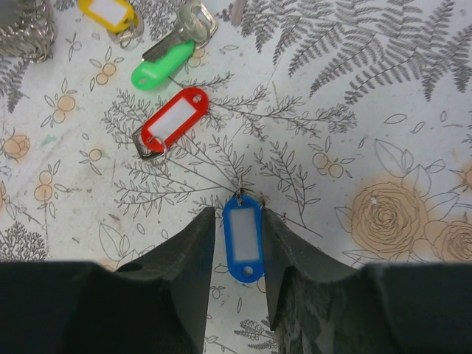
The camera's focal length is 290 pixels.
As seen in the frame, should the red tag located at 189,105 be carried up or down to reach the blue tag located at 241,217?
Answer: down
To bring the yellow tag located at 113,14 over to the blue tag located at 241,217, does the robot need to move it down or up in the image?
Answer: down
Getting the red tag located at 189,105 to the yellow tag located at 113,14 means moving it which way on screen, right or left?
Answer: left
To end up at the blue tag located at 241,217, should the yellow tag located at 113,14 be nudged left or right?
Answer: right
